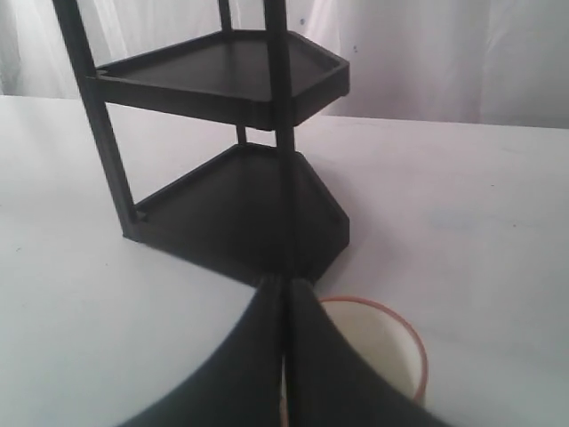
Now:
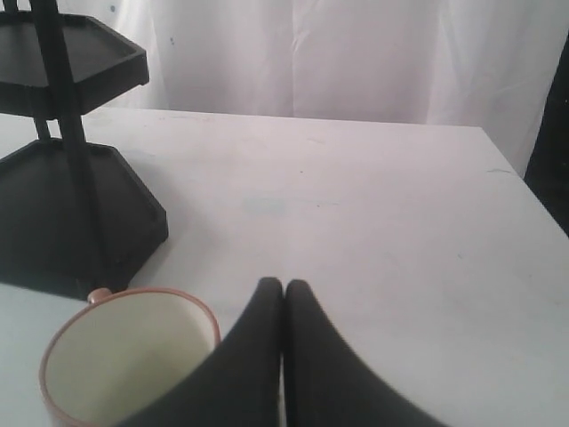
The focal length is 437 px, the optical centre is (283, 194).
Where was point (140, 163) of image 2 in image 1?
[321, 168]
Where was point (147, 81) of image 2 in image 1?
[347, 92]
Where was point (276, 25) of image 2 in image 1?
[468, 25]
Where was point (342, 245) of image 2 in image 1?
[547, 273]
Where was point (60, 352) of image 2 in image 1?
hidden
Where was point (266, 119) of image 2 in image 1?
[449, 126]
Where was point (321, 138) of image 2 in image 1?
[516, 148]
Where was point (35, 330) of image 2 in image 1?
[236, 314]
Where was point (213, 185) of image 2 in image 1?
[394, 194]
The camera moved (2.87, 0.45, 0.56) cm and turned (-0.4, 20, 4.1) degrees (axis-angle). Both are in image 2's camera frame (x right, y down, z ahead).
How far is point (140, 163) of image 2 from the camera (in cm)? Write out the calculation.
In image 1: (321, 168)
Lens distortion: small
With the camera's turn undone = (321, 168) rotated by (0.4, -20, -4.1) degrees = (164, 167)
Shift in x = 164 - 140 = 24 px
Pixels from centre = 164 - 283 = -119 px
Depth = (focal length * move right - pixels from centre * move ahead) / shift = (437 * 2.87 - (-119) * 0.56) / 24 = (1254.19 - (-66.64)) / 24 = 1320.83 / 24 = 55.0 cm
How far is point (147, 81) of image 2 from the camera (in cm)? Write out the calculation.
In image 1: (347, 92)
Lens distortion: small
With the camera's turn undone = (347, 92) rotated by (0.4, -20, -4.1) degrees = (185, 89)
Shift in x = 185 - 147 = 38 px
Pixels from centre = 185 - 283 = -98 px
Depth = (focal length * move right - pixels from centre * move ahead) / shift = (437 * 2.87 - (-98) * 0.56) / 38 = (1254.19 - (-54.88)) / 38 = 1309.07 / 38 = 34.4 cm
